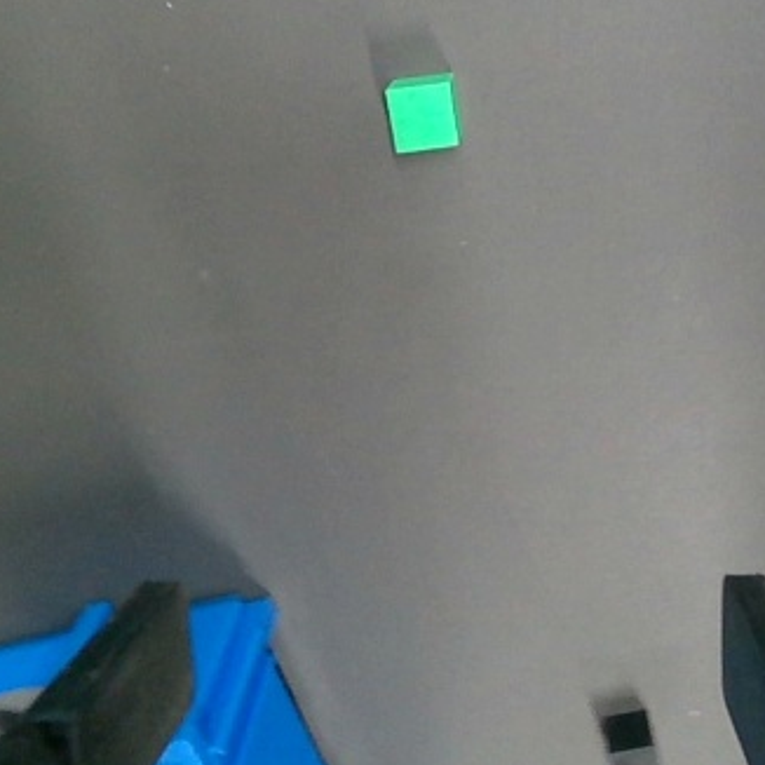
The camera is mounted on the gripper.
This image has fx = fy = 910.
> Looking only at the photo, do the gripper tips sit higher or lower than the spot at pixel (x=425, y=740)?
higher
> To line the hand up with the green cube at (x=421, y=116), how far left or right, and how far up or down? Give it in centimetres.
4.3 left; 13.0 up
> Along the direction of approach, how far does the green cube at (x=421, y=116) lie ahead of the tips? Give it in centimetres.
35.0
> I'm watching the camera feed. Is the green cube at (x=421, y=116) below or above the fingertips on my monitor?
above
